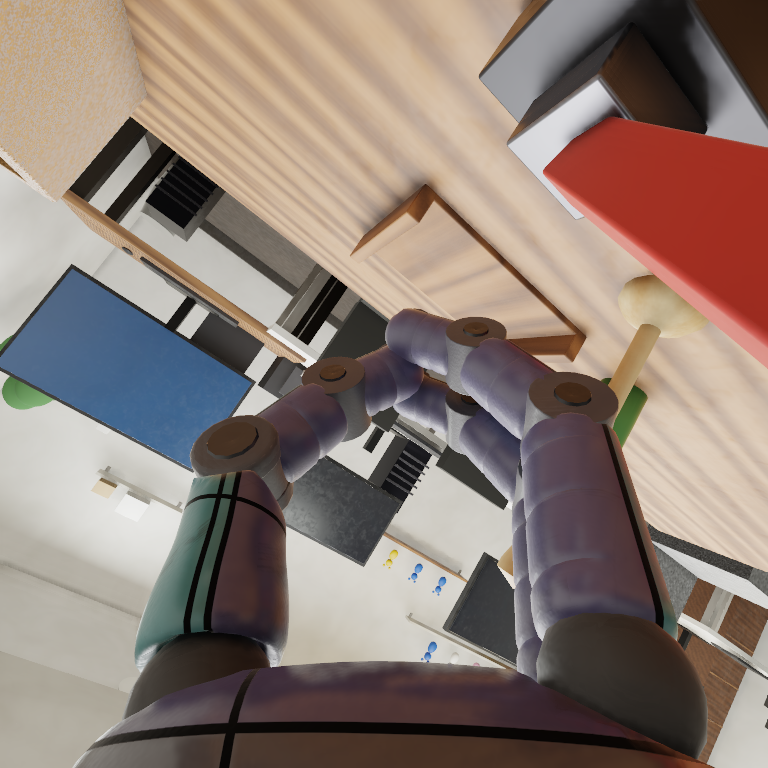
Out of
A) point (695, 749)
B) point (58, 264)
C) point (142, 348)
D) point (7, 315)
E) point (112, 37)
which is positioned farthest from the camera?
point (58, 264)

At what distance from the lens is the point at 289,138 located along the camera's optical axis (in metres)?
0.458

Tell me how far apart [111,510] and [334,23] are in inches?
169.85

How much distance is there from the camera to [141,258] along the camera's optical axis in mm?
1947

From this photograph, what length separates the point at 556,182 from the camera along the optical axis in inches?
6.94

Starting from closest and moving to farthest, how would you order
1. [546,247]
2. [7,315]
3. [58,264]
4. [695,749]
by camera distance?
[695,749]
[546,247]
[7,315]
[58,264]

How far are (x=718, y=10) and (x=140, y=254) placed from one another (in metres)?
2.214

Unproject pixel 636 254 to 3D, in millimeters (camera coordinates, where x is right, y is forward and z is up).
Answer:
(75, 129, 38)

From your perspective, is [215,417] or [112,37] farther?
[215,417]

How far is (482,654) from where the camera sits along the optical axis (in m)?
5.060

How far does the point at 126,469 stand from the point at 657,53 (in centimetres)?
433.5

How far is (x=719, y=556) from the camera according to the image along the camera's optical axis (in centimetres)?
201.7

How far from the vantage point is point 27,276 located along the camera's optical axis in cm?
264.8

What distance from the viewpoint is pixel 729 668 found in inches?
172.16

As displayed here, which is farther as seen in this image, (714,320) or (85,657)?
(85,657)

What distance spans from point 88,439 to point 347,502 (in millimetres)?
2524

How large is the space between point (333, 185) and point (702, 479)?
665 mm

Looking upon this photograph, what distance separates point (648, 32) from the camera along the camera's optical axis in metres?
0.165

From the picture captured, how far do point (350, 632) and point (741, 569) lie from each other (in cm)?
371.8

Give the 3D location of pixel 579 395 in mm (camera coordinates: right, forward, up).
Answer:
(26, 59, -2)

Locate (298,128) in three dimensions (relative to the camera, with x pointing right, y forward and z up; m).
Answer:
(-0.085, 0.433, 0.255)

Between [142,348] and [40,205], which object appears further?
[40,205]

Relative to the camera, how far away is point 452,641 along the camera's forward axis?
4.825m
